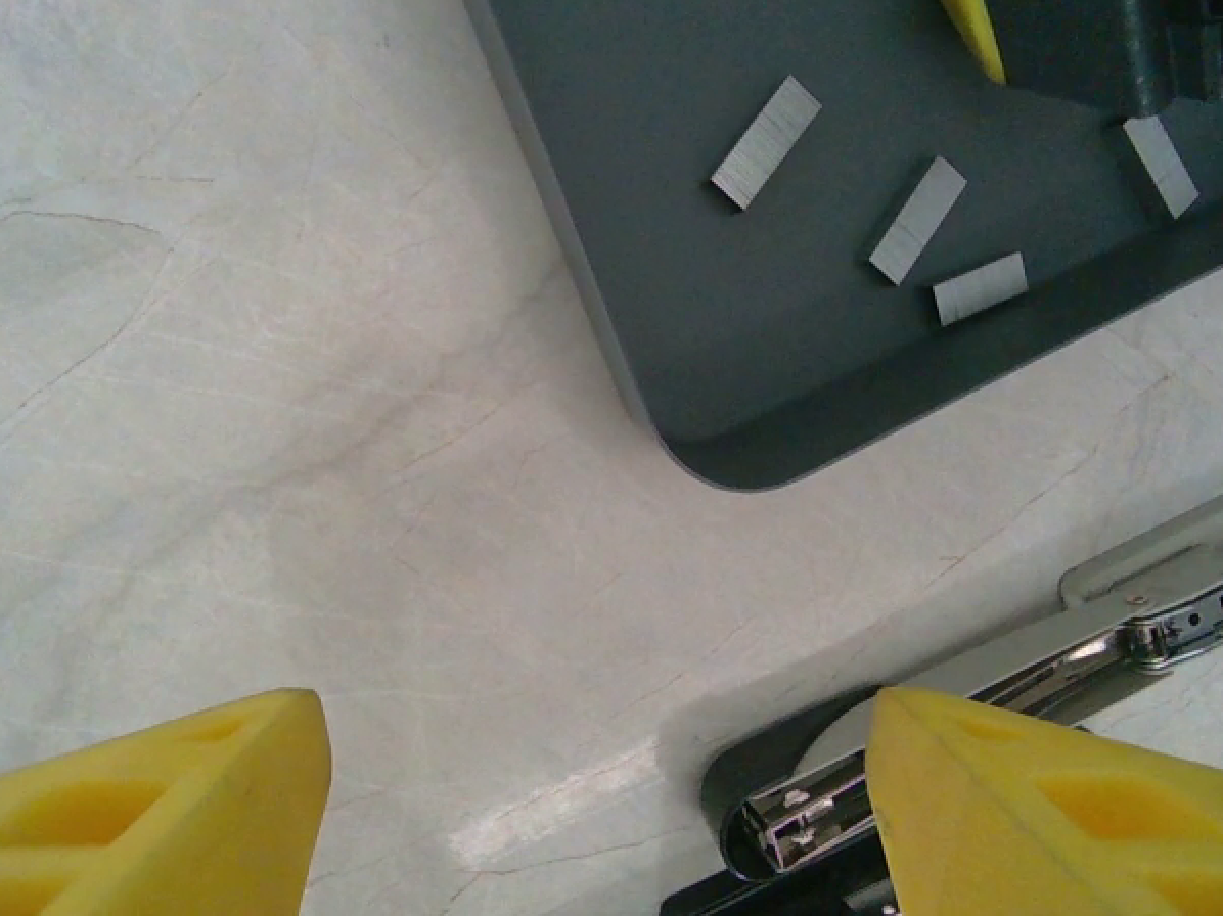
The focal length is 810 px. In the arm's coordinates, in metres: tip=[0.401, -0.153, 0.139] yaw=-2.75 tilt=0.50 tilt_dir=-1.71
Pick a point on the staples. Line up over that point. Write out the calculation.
Staples: at (767, 140)
Where the gripper would land: (470, 555)
Gap right in the picture ≈ 0.077 m
Gap up in the picture ≈ 0.107 m
Picture right, in the arm's axes = (cos(yaw), sin(yaw)) = (cos(-2.75), sin(-2.75)) = (-0.924, -0.382)
Picture up, in the arm's axes = (-sin(yaw), cos(yaw)) = (0.382, -0.924)
Move = gap right × picture right + gap up × picture up = 0.077 × (-0.924, -0.382) + 0.107 × (0.382, -0.924) = (-0.030, -0.128) m
New position = tip + move = (0.401, -0.153) + (-0.030, -0.128) = (0.371, -0.281) m
Length of the move = √((-0.030)² + (-0.128)²) = 0.131 m
Lined up before the move (within 0.02 m)? 0.131 ≥ 0.02, so no
